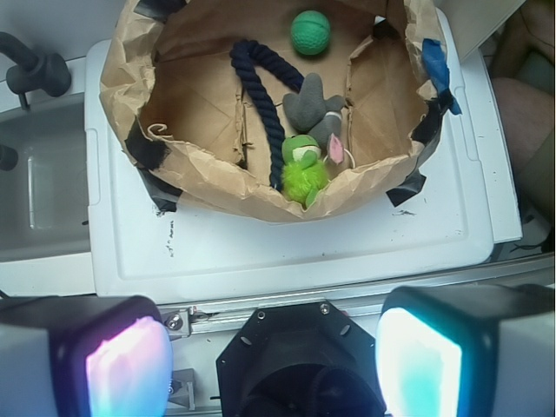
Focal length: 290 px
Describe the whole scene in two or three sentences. A crumpled brown paper bag with dark tape on it sits open on a white surface, holding a dark blue rope, a green ball and some soft toys. A grey basin with a dark faucet is on the left. At the bottom are parts of a gripper, with pink-purple and cyan glowing pads on either side of a black piece.
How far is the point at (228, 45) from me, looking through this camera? About 29.3 cm
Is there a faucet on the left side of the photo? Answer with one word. Yes
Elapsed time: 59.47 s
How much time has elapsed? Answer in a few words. 59.47 s
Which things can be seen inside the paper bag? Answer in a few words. Green ball, dark blue rope, grey and green soft toys
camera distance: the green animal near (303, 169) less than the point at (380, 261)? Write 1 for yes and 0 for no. 1
